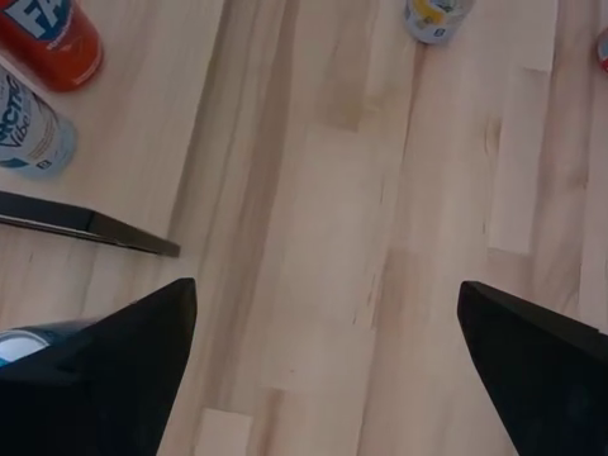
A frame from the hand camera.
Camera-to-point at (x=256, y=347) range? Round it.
35 centimeters
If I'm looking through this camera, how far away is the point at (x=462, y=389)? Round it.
36 centimeters
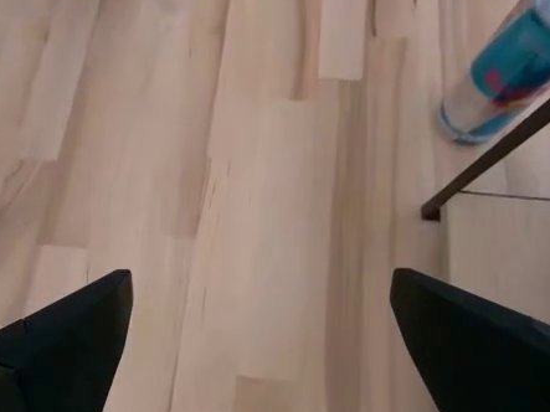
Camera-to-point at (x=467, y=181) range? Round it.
27 centimeters
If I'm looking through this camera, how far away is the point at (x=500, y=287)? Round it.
28 centimeters
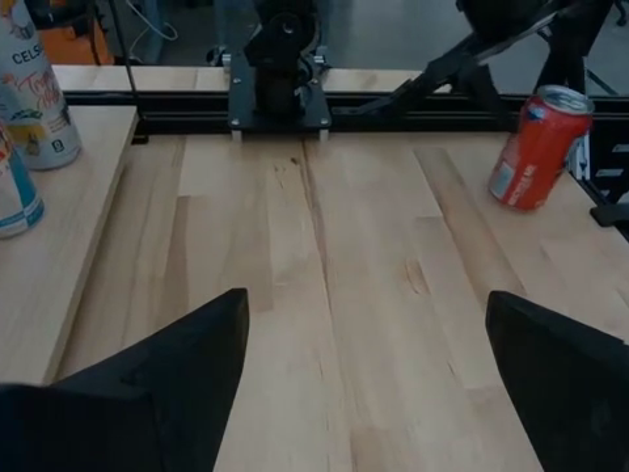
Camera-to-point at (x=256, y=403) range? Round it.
30 centimeters
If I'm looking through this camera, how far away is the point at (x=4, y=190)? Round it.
32 centimeters
